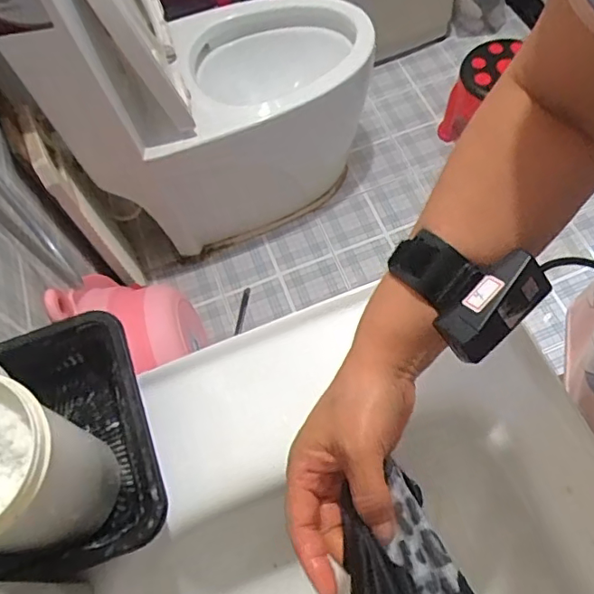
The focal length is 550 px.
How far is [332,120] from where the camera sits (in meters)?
1.272

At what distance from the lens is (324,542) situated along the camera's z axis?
0.330 meters

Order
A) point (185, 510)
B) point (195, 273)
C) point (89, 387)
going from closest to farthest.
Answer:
1. point (185, 510)
2. point (89, 387)
3. point (195, 273)

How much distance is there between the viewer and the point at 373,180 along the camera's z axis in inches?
59.24

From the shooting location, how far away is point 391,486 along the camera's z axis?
329 mm

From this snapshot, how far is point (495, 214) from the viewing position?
32.9 cm

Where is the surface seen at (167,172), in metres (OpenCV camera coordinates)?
(-0.257, -0.255, 1.166)

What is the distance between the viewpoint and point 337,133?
1351mm

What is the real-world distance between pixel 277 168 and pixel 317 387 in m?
0.929

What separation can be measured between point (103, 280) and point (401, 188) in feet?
2.675

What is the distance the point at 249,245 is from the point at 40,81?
680 millimetres

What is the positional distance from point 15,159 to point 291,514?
2.724ft

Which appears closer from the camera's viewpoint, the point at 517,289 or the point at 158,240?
the point at 517,289

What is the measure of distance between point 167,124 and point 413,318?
2.897ft

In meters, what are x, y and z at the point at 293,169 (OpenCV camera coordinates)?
(-0.001, -0.309, 1.352)

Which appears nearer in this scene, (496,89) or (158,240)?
(496,89)

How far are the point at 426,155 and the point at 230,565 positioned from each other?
4.290ft

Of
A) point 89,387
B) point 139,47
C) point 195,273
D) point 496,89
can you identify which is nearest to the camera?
point 496,89

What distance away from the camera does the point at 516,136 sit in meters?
0.322

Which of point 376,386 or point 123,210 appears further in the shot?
point 123,210

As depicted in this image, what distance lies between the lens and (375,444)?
311 millimetres

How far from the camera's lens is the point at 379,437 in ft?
1.028

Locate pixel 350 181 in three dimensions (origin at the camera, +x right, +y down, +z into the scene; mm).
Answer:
(154, -316, 1506)
